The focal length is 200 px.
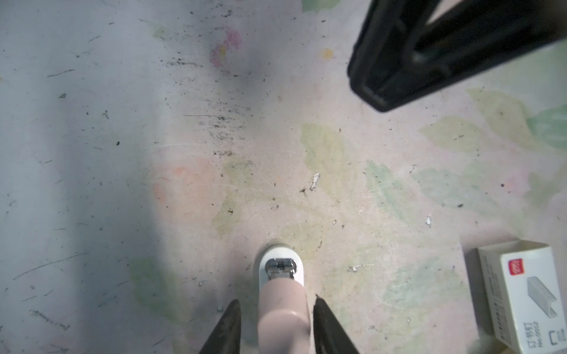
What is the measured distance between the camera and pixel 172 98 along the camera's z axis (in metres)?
0.131

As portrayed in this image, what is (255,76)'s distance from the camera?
0.434ft

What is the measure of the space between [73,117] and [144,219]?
7.9 cm

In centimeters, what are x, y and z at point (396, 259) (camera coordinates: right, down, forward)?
(7.8, 4.1, 12.9)

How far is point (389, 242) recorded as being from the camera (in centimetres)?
12.9

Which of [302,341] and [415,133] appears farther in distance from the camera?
[415,133]

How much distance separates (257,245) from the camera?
128 mm

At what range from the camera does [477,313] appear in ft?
0.422

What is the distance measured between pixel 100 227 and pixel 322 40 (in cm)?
18.5

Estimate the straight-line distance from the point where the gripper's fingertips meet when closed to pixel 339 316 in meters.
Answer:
0.058

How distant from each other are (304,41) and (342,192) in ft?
0.323

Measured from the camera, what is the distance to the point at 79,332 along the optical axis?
12.5cm

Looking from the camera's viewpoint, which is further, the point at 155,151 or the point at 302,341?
the point at 155,151

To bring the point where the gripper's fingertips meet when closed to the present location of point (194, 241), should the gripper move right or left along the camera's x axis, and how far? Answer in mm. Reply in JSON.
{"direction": "left", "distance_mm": 51}

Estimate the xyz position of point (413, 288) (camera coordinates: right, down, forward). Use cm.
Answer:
(8.9, 5.8, 12.9)

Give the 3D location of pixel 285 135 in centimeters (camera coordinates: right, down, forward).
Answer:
(0.6, -3.4, 13.1)

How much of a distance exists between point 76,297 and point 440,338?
0.770 feet

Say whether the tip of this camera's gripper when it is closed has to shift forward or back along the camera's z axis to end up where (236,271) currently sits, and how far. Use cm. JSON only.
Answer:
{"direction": "forward", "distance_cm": 3.3}

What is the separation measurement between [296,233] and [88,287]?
0.447 feet

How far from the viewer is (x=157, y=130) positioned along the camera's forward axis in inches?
5.13

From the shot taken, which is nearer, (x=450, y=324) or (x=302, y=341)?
(x=302, y=341)

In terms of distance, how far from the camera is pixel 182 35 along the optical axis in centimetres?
13.3

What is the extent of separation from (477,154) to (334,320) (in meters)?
0.142

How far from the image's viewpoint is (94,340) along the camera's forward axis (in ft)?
0.410

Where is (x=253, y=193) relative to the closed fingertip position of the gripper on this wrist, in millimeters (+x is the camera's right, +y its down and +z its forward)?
(-14, -49, 35)
